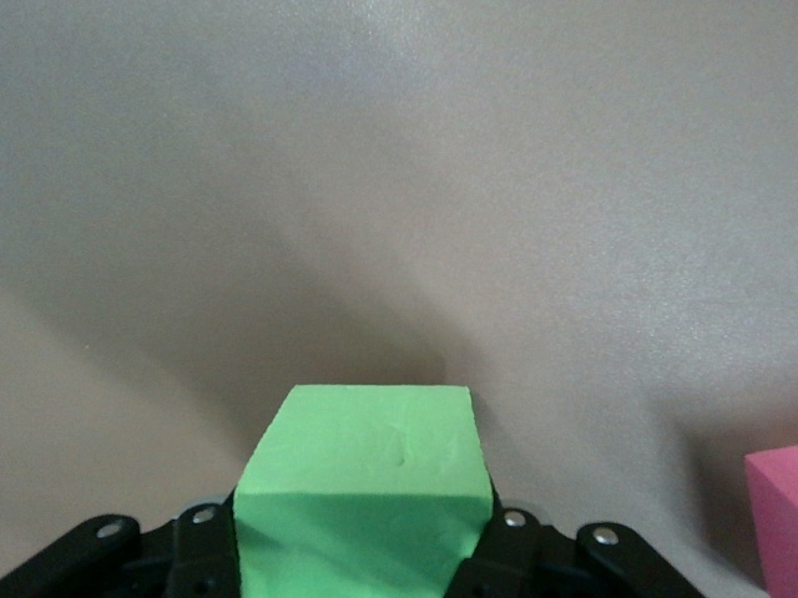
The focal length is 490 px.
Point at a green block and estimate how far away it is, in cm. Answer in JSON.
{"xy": [364, 497], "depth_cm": 10.4}
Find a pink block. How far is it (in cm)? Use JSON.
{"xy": [771, 470], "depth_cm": 16.4}
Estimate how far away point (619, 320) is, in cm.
16.6
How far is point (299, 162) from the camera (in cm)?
16.4
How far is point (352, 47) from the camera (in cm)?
15.4
